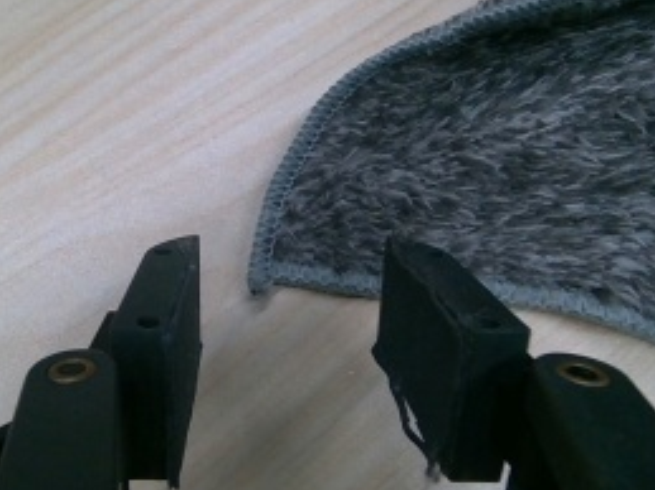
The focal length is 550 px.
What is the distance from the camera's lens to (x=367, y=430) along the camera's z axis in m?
0.11

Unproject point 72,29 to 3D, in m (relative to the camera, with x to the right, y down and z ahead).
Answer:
(-0.068, -0.058, 0.139)

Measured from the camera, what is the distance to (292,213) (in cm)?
12.7

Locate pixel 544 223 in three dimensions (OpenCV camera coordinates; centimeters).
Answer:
(4.9, -0.5, 13.4)

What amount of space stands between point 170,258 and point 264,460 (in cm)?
4.7

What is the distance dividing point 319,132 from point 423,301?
63 millimetres

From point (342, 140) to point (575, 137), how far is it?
55 mm

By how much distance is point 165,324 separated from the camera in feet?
0.24

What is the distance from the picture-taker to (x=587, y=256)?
133 millimetres

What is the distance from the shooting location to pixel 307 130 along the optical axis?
5.21 inches

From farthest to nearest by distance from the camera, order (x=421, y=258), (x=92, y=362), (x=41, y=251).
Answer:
(x=41, y=251) > (x=421, y=258) > (x=92, y=362)

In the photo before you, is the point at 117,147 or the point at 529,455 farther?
the point at 117,147

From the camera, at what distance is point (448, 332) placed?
0.08m

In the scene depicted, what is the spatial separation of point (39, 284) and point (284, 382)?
2.32 inches

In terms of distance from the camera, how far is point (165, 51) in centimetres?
14.0

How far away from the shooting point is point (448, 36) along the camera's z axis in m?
0.14

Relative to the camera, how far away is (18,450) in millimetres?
52

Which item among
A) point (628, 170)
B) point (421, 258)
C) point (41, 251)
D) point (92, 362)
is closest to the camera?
point (92, 362)

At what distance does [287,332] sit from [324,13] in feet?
0.29

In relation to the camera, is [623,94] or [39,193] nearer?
[39,193]

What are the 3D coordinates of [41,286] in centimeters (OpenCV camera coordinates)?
(-6.4, 0.9, 11.5)

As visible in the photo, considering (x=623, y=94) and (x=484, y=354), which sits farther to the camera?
(x=623, y=94)

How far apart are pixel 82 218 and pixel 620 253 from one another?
0.12m
